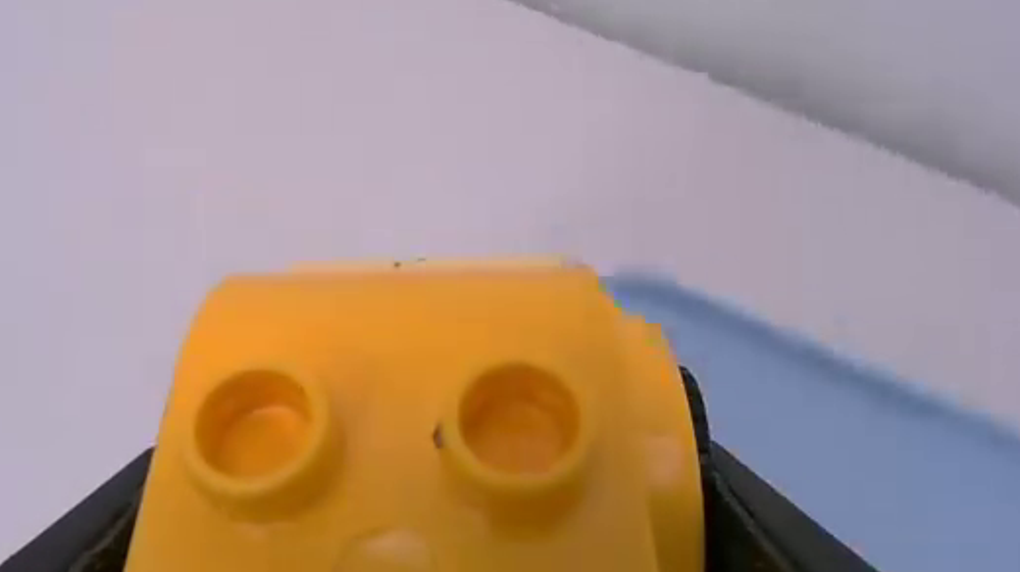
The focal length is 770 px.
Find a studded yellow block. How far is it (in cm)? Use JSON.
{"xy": [422, 463], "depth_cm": 6.6}
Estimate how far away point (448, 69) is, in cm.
36.6
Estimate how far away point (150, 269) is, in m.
0.281
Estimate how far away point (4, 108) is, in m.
0.310
